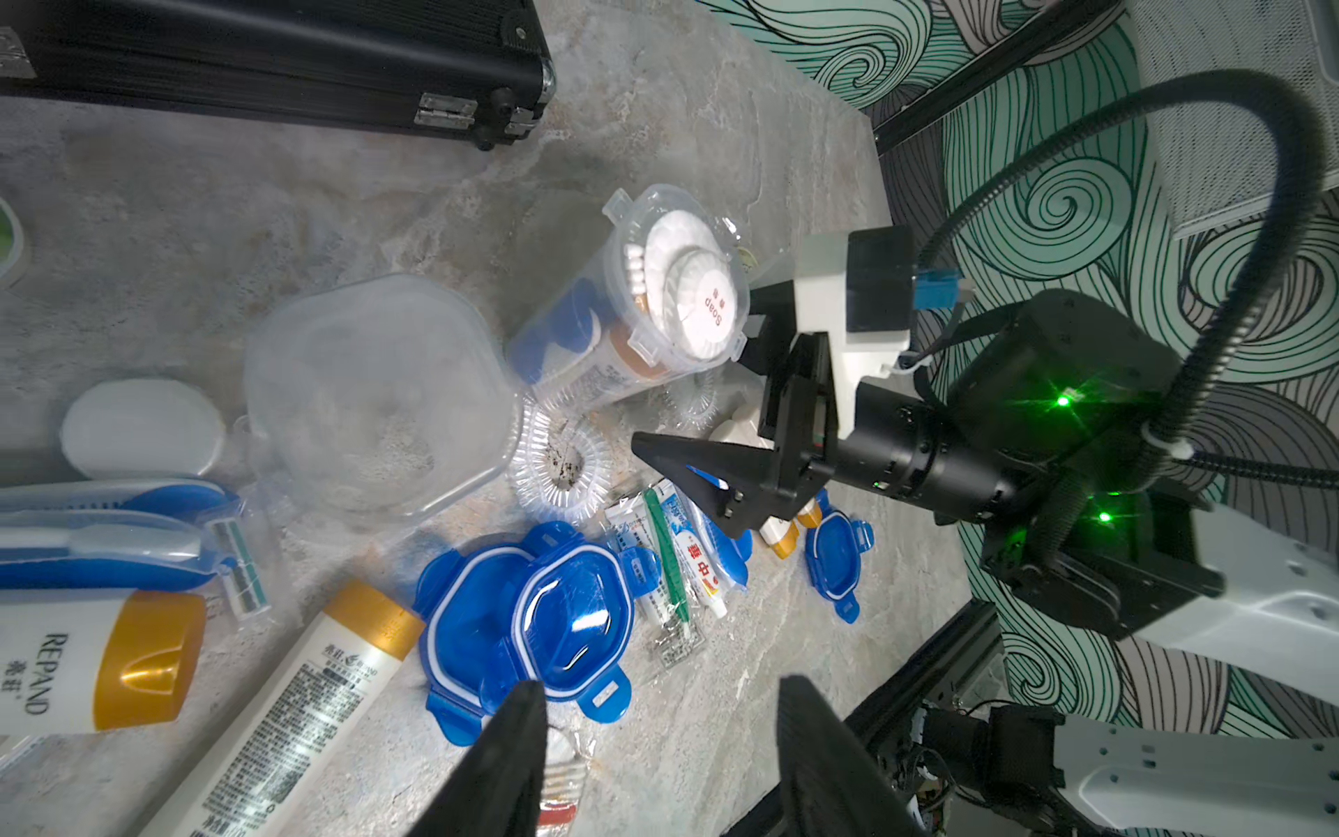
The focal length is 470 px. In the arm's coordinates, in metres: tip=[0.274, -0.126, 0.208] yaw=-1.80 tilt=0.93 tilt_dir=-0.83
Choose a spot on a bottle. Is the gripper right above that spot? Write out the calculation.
Bottle: at (239, 794)
Where the gripper would land: (433, 609)
Gap right in the picture ≈ -0.066 m
Gap up in the picture ≈ -0.060 m
Picture right, in the arm's axes = (cos(yaw), sin(yaw)) = (cos(-1.80), sin(-1.80)) = (-0.227, -0.974)
Picture up, in the arm's axes = (-sin(yaw), cos(yaw)) = (0.974, -0.227)
Move = gap right × picture right + gap up × picture up = -0.066 × (-0.227, -0.974) + (-0.060) × (0.974, -0.227) = (-0.043, 0.078) m
New position = tip + move = (0.274, -0.126) + (-0.043, 0.078) = (0.231, -0.048) m
Length of the move = √((-0.043)² + 0.078²) = 0.089 m
Lined up (within 0.02 m)? 0.089 ≥ 0.02, so no
